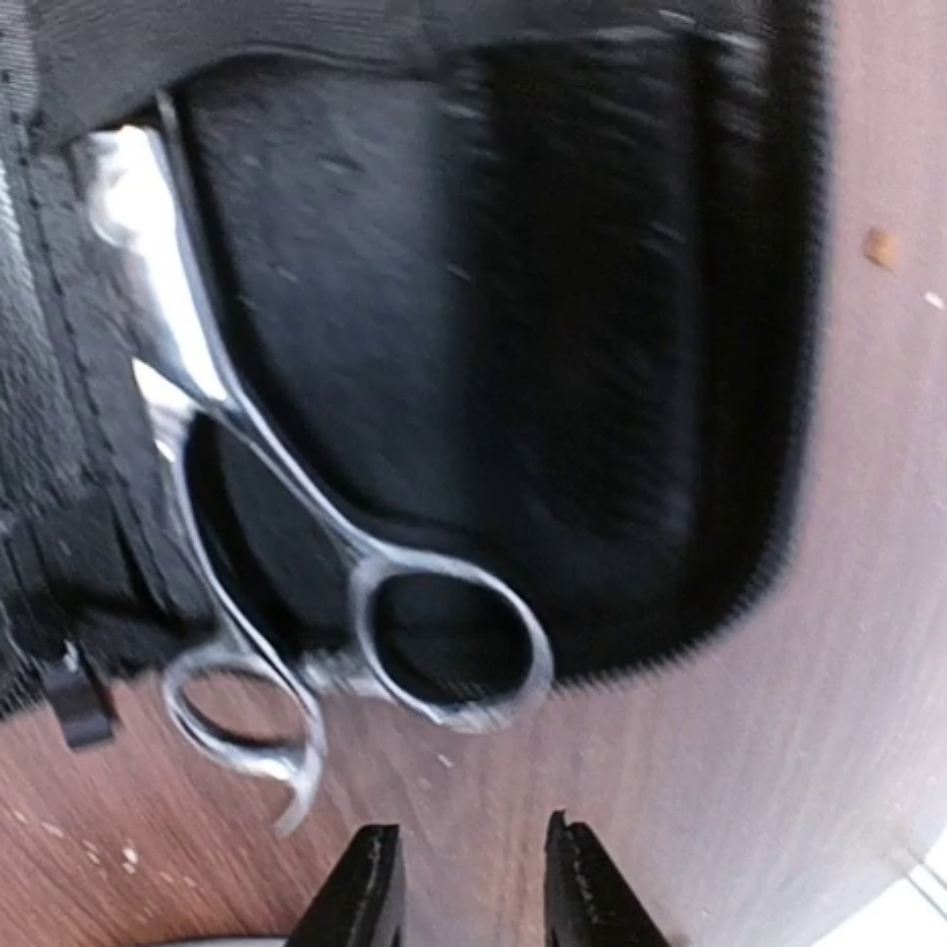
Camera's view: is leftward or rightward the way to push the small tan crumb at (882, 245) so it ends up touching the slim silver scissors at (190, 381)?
Leftward
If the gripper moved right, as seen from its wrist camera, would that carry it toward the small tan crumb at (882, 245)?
Yes
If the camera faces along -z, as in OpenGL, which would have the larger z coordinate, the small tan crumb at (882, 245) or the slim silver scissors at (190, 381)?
The slim silver scissors
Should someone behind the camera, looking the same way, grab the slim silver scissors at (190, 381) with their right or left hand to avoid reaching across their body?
Left
